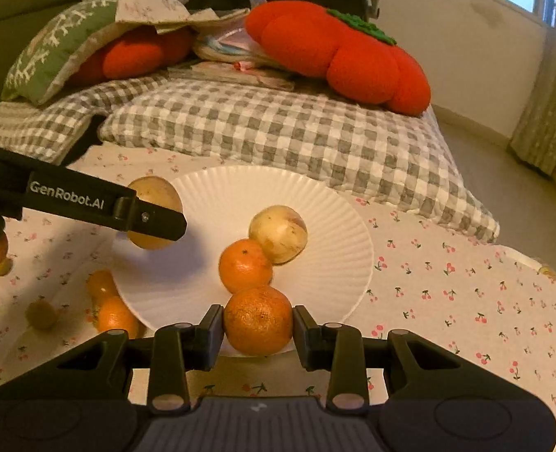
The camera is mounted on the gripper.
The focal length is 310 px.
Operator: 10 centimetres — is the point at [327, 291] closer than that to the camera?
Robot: No
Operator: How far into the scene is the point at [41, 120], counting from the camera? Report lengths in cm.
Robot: 38.0 centimetres
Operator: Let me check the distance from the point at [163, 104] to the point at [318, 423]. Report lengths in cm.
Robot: 45.1 centimetres
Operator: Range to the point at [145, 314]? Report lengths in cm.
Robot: 17.7 centimetres
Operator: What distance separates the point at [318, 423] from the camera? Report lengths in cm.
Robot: 4.9 centimetres
